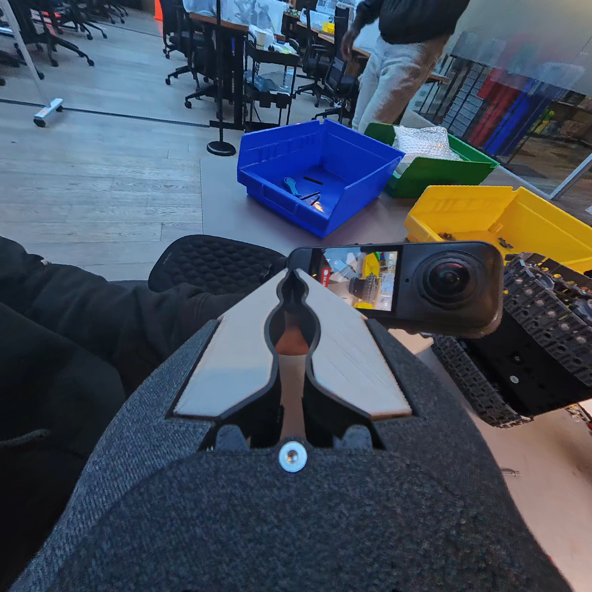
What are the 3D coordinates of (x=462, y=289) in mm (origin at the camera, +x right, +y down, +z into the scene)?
(73, -3, 108)

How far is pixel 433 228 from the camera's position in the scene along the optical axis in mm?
520

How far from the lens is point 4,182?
4.617 feet

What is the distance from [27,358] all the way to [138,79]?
426.3 centimetres

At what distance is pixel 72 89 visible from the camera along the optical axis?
2.428m

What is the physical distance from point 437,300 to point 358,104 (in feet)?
6.372

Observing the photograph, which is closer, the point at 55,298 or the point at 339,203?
the point at 55,298

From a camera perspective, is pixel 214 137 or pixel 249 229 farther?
pixel 214 137

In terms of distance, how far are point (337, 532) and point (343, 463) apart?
11mm

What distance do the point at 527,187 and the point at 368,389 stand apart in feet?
15.240

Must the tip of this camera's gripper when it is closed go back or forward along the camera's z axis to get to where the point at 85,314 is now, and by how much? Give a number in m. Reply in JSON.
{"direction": "forward", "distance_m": 0.063}

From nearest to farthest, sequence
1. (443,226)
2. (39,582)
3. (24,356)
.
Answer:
(39,582) → (24,356) → (443,226)

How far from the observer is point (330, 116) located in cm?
354.3

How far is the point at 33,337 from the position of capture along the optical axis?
17.3cm

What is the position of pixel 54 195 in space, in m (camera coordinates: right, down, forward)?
(-1.385, -0.580, 1.426)

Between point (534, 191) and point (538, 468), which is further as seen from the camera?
point (534, 191)

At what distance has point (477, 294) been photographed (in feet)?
0.349

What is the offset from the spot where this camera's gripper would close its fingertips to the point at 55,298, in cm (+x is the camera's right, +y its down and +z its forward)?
(-20.6, 1.6, 6.0)

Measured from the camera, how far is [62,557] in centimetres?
4.2

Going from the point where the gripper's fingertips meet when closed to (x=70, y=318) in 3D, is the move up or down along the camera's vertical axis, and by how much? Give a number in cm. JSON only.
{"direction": "down", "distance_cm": 3.4}

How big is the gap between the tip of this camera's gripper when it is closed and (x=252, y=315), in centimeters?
6.2

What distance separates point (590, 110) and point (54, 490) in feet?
18.618

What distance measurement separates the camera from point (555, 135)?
13.354 feet

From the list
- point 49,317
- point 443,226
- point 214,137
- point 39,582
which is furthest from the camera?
point 214,137

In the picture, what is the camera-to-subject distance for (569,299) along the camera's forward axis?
24.5 centimetres

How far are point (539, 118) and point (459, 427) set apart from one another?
5.454 m

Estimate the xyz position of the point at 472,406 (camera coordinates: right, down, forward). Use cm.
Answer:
(20.7, 12.9, 29.1)
